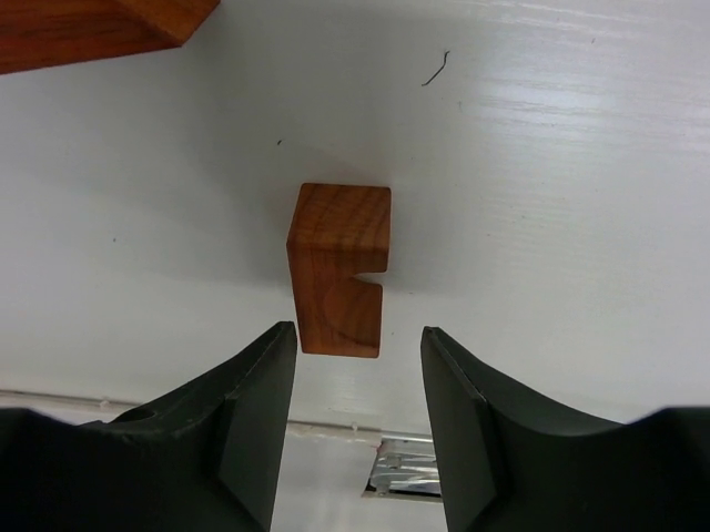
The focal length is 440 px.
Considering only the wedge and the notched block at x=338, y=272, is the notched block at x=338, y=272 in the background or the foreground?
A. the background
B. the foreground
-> A
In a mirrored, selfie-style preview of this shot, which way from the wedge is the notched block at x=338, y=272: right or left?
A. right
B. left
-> B
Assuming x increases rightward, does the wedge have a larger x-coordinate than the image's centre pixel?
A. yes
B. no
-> B
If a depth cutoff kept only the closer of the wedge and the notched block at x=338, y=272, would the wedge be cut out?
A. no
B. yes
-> A
